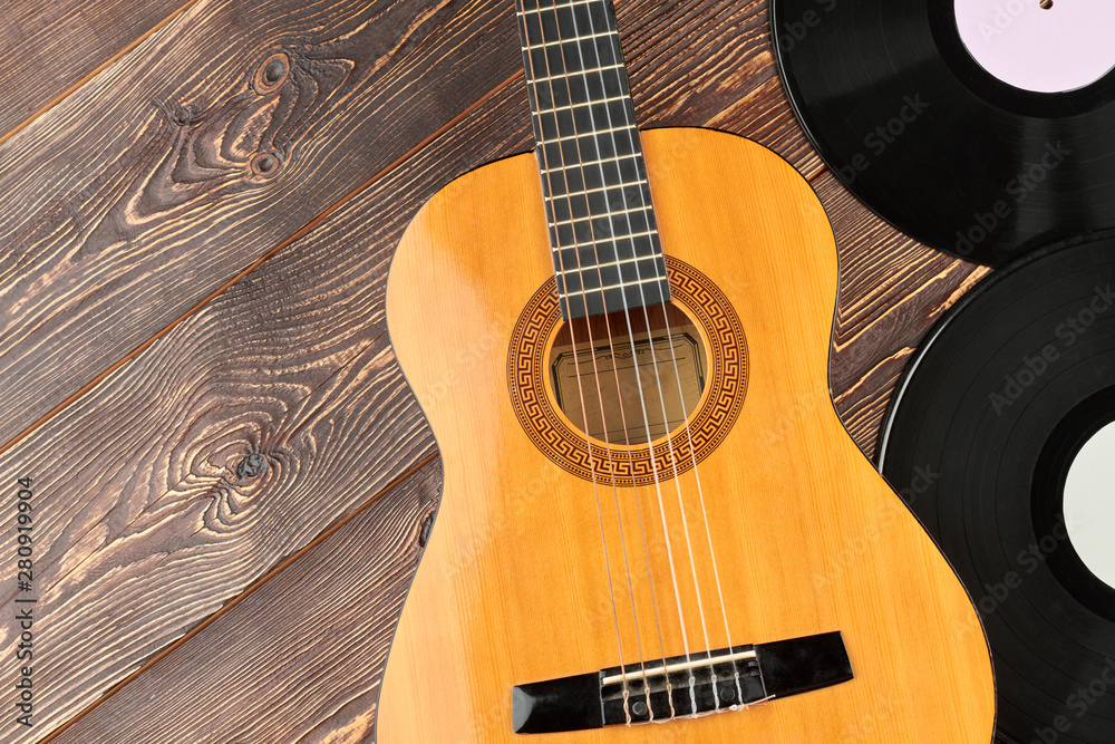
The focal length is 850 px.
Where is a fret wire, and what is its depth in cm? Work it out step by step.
Position in the image: (613, 286)
Endpoints: (558, 295), (665, 278)
Span in pixels = √((665 − 558)² + (295 − 278)²) = 108 px
Physical span ≈ 5.7 cm
Distance from the camera = focal length × physical span ÷ span in pixels = 850 × 5.7 ÷ 108 = 44.9 cm
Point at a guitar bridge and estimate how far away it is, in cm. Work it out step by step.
Position in the image: (682, 685)
Endpoints: (515, 712), (846, 658)
Span in pixels = √((846 − 515)² + (712 − 658)²) = 335 px
Physical span ≈ 16.3 cm
Distance from the camera = focal length × physical span ÷ span in pixels = 850 × 16.3 ÷ 335 = 41.4 cm
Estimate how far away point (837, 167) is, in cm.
58.1
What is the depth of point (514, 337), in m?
0.454
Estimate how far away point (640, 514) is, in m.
0.434
